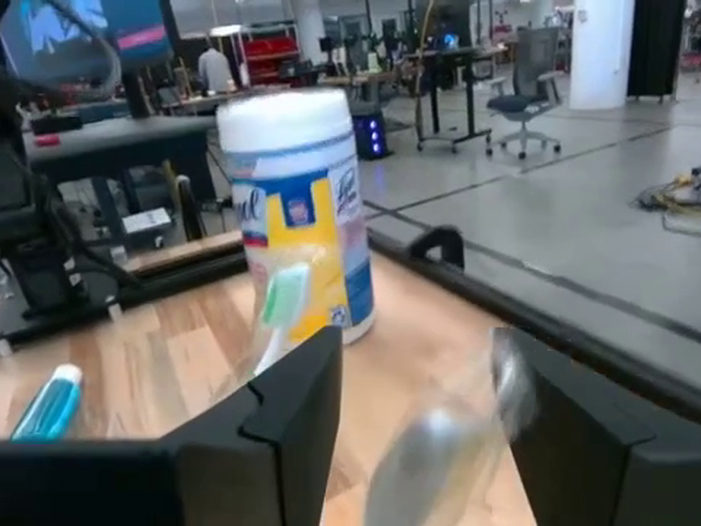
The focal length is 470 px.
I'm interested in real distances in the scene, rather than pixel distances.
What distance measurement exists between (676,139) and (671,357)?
11.786 ft

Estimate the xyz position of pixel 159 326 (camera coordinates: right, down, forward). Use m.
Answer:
(-0.201, 0.067, 0.511)

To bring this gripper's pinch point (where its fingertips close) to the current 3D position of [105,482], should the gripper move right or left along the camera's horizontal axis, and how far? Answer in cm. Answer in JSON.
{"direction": "left", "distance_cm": 3.4}

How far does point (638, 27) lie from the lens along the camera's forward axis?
213.81 inches

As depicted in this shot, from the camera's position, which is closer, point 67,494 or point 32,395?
point 67,494

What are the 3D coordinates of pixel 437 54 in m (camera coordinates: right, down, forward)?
(0.883, -2.107, 4.755)

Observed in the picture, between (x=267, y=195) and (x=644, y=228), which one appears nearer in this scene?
(x=267, y=195)

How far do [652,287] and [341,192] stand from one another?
7.266 feet

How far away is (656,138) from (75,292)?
17.238 feet

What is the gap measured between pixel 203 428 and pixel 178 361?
41.3 cm

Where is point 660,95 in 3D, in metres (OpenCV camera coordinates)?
(3.891, -2.097, 5.726)

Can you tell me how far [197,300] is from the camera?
55.9 cm

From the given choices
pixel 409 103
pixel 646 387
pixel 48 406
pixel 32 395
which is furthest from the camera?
pixel 409 103

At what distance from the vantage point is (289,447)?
6.5 cm

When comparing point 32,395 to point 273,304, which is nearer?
point 273,304

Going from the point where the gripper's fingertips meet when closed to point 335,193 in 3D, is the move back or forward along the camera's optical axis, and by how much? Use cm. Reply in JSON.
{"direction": "forward", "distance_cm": 26.6}

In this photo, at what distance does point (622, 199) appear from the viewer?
3116mm

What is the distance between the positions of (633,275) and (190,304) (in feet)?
7.437

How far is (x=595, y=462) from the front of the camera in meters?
0.063

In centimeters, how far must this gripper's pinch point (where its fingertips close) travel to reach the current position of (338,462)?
22.9

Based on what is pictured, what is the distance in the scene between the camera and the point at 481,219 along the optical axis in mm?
3132

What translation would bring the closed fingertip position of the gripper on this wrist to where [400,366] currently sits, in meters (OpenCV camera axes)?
(0.026, 0.066, 0.281)

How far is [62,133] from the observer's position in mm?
1147

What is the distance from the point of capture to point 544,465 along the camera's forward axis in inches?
3.10

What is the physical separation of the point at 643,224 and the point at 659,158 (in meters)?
1.577

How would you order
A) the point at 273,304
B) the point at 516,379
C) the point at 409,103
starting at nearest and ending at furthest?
the point at 516,379
the point at 273,304
the point at 409,103

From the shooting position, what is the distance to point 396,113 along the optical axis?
579.9 cm
